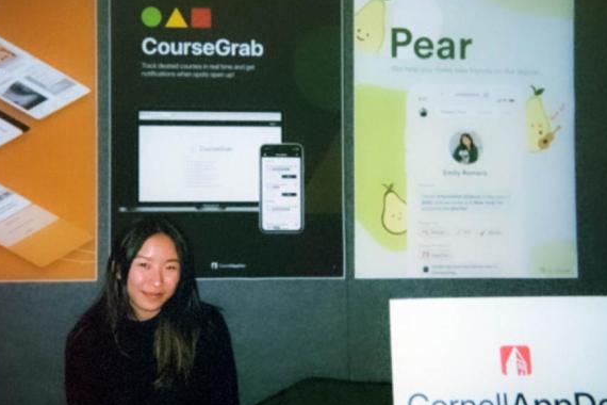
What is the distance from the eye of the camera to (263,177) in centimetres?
202

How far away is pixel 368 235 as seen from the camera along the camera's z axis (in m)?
2.04

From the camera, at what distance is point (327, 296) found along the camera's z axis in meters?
2.03

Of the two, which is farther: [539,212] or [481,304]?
[539,212]

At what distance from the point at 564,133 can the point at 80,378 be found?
164cm

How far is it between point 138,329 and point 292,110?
791 millimetres

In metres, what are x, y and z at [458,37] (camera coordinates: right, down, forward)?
(0.48, -0.51, 2.07)

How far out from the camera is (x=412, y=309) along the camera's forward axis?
1.73 m

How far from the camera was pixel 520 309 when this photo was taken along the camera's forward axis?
1.74 metres

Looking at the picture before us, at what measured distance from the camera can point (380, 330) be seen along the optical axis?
80.4 inches

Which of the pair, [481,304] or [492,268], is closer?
[481,304]

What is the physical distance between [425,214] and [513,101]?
45cm

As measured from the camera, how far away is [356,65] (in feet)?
6.69

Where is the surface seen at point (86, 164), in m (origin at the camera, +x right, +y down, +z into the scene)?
(-0.64, -0.11, 2.00)

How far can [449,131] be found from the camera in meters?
2.06

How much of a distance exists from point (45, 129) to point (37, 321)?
22.1 inches

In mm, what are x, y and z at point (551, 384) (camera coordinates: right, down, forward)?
(619, 453, 1679)

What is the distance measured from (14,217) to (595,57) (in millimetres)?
1839

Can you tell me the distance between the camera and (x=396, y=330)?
1.72 m

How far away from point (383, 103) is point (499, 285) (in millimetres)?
661
